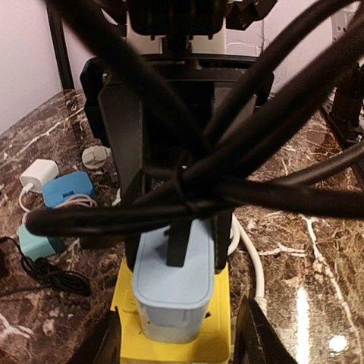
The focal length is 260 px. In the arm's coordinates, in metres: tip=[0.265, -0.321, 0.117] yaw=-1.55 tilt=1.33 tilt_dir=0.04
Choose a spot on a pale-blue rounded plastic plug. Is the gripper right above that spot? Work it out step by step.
Pale-blue rounded plastic plug: at (171, 291)
Where the gripper would land: (164, 321)
Offset right in the image ~ 0.004 m
Offset up in the image ~ 0.001 m
Image right, in the arm's axes = (cos(yaw), sin(yaw)) = (cos(-1.55), sin(-1.55)) = (0.021, -1.000)
Image up, in the arm's axes = (-sin(yaw), cos(yaw)) = (1.000, 0.021)
Move = offset right * image right + offset up * image up = 0.004 * (0.021, -1.000) + 0.001 * (1.000, 0.021) = (0.001, -0.004) m
Goal = tip + move = (0.265, -0.321) + (0.001, -0.004) = (0.266, -0.325) m
Length of the move = sqrt(0.001**2 + (-0.004)**2) = 0.004 m
Lined up (within 0.02 m)? 0.004 < 0.02, so yes
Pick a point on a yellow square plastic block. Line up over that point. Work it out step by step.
Yellow square plastic block: at (221, 319)
Where the gripper would land: (164, 321)
Offset right in the image ~ 0.025 m
Offset up in the image ~ 0.005 m
Image right, in the arm's axes = (cos(yaw), sin(yaw)) = (cos(-1.55), sin(-1.55)) = (0.021, -1.000)
Image up, in the arm's axes = (-sin(yaw), cos(yaw)) = (1.000, 0.021)
Move = offset right * image right + offset up * image up = 0.025 * (0.021, -1.000) + 0.005 * (1.000, 0.021) = (0.006, -0.025) m
Goal = tip + move = (0.265, -0.321) + (0.006, -0.025) = (0.271, -0.346) m
Length of the move = sqrt(0.006**2 + (-0.025)**2) = 0.026 m
Lined up to begin with (within 0.02 m)? 0.026 >= 0.02, so no
